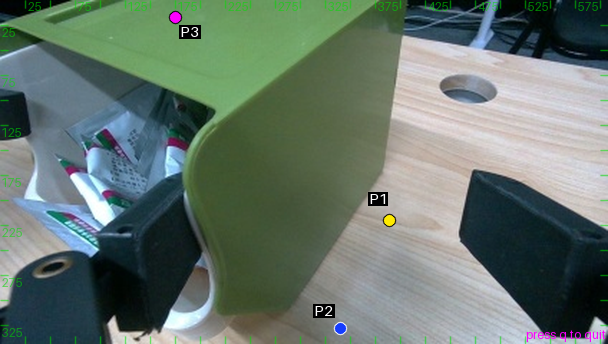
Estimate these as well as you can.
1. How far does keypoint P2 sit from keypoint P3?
167 mm
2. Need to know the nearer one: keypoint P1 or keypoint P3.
Keypoint P3
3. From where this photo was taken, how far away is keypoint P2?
159 mm
